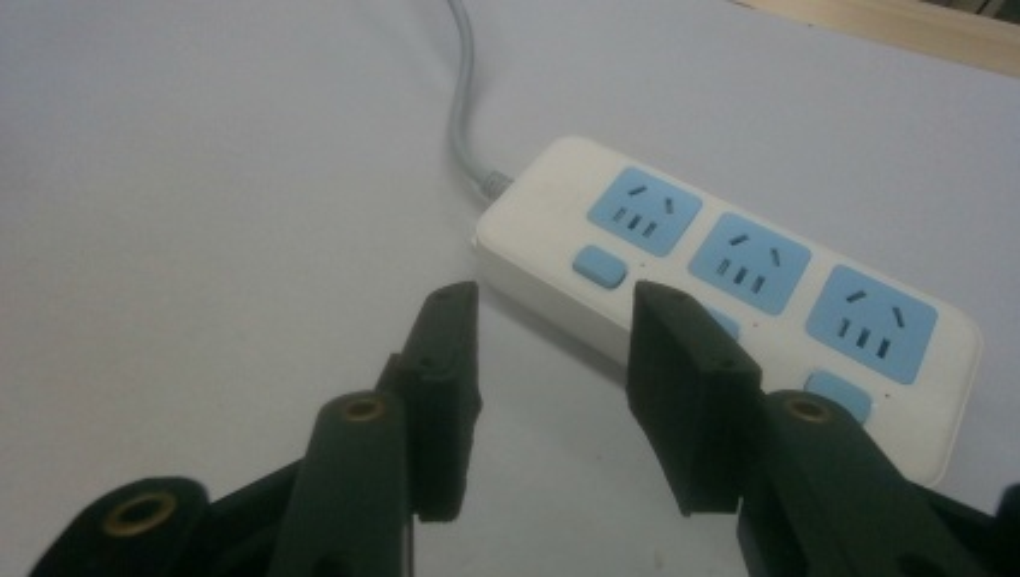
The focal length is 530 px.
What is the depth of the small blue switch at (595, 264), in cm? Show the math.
Actual size ≈ 1.8 cm
Endpoints: (577, 255), (622, 278)
Apparent size = √((622 − 577)² + (278 − 255)²) = 51 px
Distance from the camera = focal length × actual size / apparent size = 530 × 1.8 / 51 = 18.7 cm
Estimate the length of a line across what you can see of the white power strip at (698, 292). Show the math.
Actual size ≈ 16.3 cm
Endpoints: (496, 202), (961, 411)
Apparent size = √((961 − 496)² + (411 − 202)²) = 510 px
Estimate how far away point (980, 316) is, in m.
0.203
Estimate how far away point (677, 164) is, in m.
0.249
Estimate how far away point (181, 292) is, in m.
0.222
